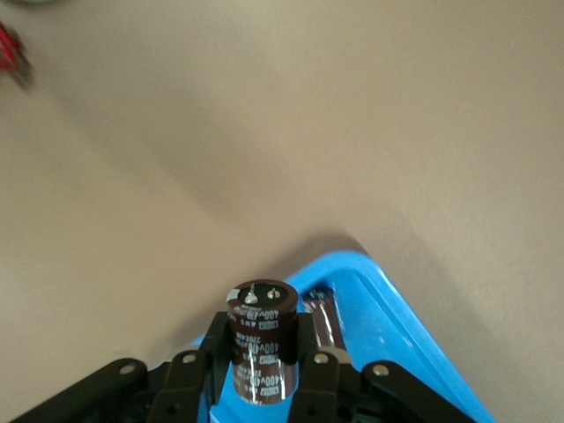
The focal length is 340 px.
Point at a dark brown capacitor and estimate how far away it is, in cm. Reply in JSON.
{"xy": [260, 317], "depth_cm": 13.0}
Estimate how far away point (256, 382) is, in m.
0.138
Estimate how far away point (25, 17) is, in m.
0.295
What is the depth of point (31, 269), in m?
0.352
